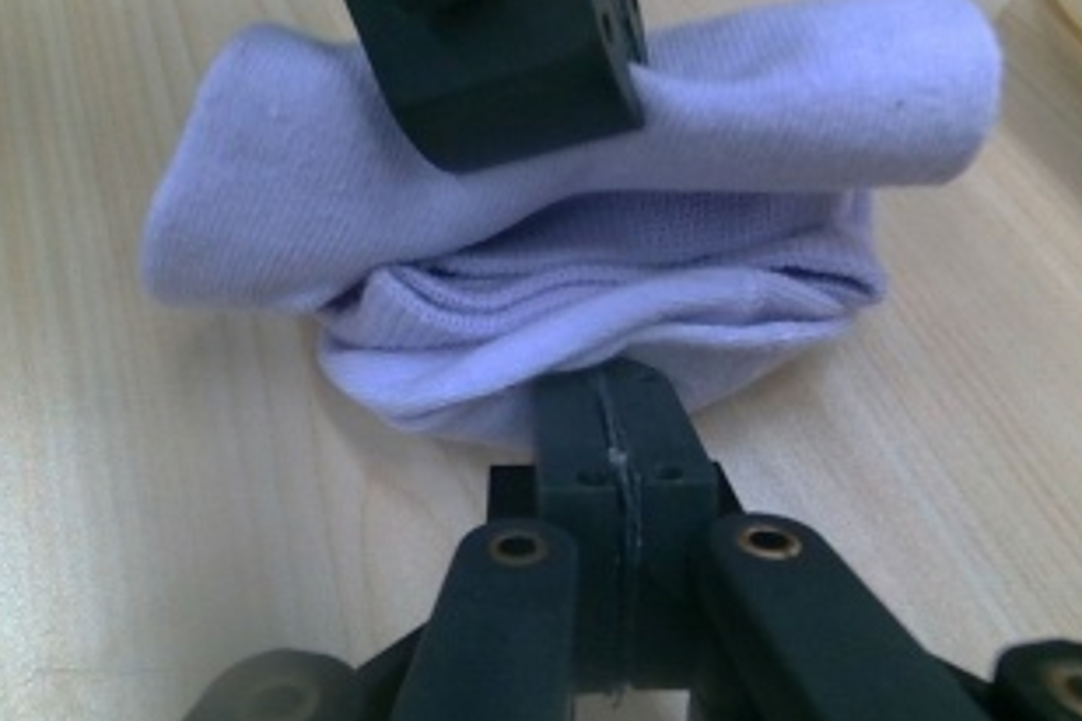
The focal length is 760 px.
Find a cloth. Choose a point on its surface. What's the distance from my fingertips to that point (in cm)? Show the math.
Where the fingertips would meet: at (587, 421), depth ≈ 11.2 cm
Cloth: at (660, 246), depth ≈ 8.9 cm
Forward = object depth - fingertip depth = 8.9 - 11.2 = -2.3 cm
Right of the fingertips ≈ 0.7 cm
Down from the fingertips ≈ -2.2 cm
Distance = √(forward² + right² + down²) = √((-2.3)² + 0.7² + (-2.2)²) = 3.3 cm
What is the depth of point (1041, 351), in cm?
12.0
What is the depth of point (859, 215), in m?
0.095
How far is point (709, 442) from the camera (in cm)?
11.5
